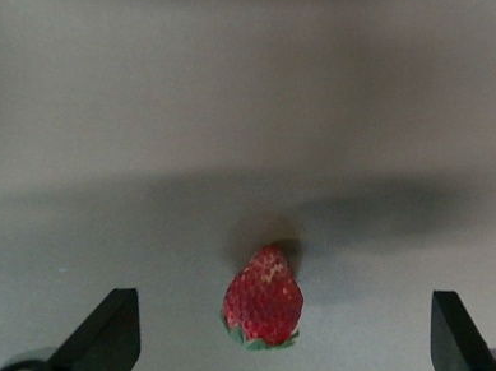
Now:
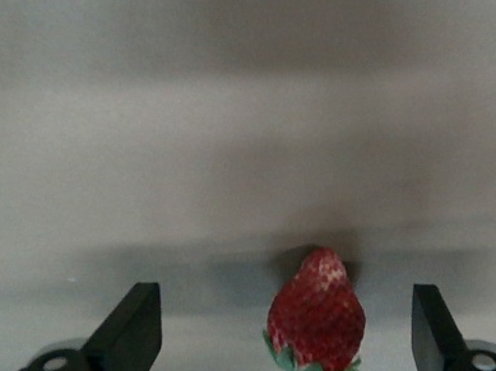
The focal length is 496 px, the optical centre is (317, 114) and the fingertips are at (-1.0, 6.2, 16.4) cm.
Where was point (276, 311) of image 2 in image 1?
[229, 298]
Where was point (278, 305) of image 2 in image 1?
[231, 293]
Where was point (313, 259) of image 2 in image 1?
[259, 256]
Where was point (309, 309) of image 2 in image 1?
[255, 296]
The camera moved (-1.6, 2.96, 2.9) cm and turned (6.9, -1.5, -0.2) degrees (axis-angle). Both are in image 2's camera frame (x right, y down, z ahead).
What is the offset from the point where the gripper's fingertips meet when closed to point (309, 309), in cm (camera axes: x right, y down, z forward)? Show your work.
In image 1: (255, 296)
Lens distortion: small
Corrected for the turn = (255, 296) rotated by (-6.9, 1.5, 0.2) degrees = (264, 366)
Parallax in y = 366 - 309 = 57 px
Pixels from centre = 366 - 114 = 252 px
Depth = (focal length * move down - pixels from centre * move ahead) / parallax = (496 * 2.96 - 252 * 2.9) / 57 = (1468.16 - 730.8) / 57 = 737.36 / 57 = 12.9 cm
Right of the camera = (x - centre x) * depth / focal length = (309 - 317) * 12.9 / 496 = -0.2 cm
Down from the camera = (y - centre y) * depth / focal length = (309 - 114) * 12.9 / 496 = 5.1 cm
Offset = (right, down, depth) - fingertips = (-0.2, 5.1, 12.9) - (-1.0, 6.2, 16.4) = (0.8, -1.1, -3.5) cm
Between the fingers? maybe
